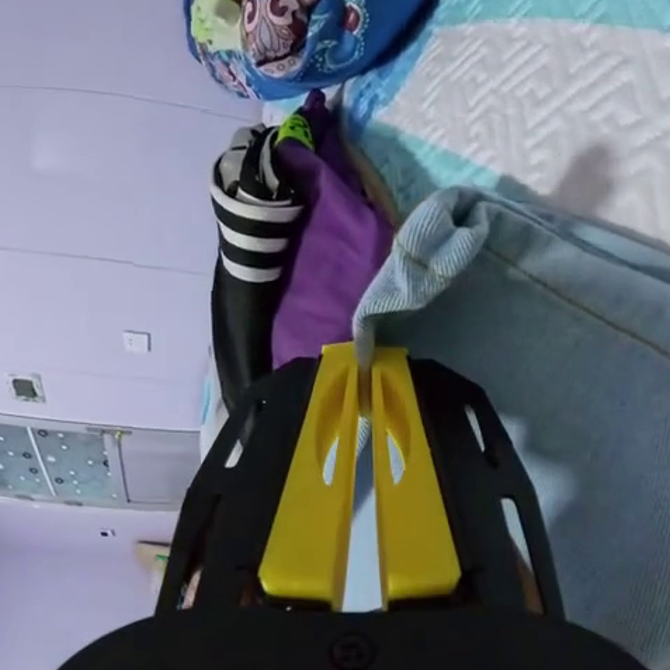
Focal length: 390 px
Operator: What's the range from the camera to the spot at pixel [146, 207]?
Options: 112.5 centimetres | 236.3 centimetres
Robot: 112.5 centimetres
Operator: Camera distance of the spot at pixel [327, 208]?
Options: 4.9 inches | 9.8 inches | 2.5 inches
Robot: 9.8 inches
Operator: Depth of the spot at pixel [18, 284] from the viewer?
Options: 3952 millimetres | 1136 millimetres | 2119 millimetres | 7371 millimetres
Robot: 1136 millimetres
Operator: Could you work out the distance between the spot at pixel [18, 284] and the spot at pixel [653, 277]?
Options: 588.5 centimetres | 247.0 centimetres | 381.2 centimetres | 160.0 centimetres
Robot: 160.0 centimetres
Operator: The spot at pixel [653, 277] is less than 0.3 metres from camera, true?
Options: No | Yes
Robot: Yes
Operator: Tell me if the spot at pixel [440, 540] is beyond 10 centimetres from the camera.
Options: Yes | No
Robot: No
